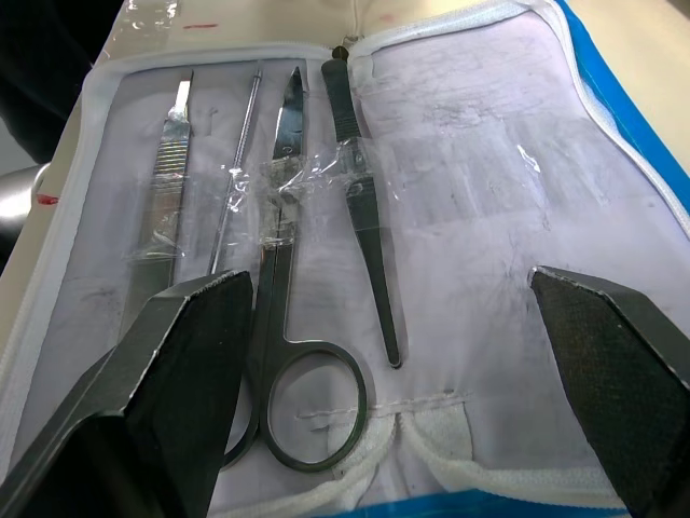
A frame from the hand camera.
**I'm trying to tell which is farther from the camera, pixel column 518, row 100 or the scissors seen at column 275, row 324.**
pixel column 518, row 100

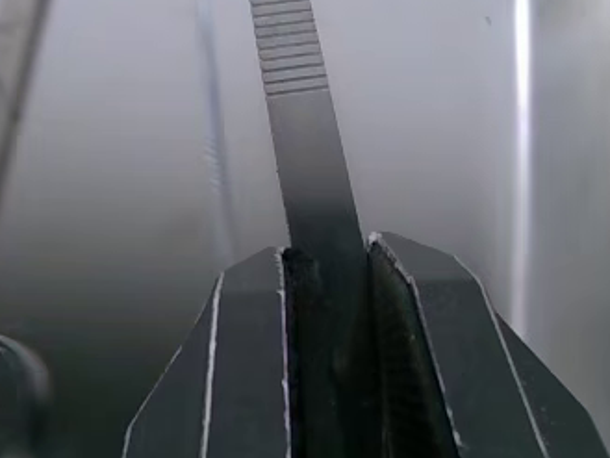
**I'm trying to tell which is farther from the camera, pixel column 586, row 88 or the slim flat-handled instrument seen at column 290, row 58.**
pixel column 586, row 88

